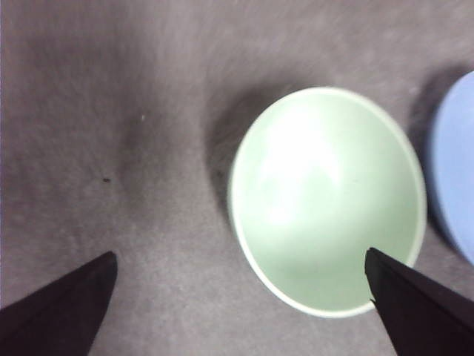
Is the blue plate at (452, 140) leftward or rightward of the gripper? right
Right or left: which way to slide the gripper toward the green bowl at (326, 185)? right
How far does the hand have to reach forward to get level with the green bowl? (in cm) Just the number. 14.5
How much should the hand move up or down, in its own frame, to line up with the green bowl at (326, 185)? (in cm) down: 2.9
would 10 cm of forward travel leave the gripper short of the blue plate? yes
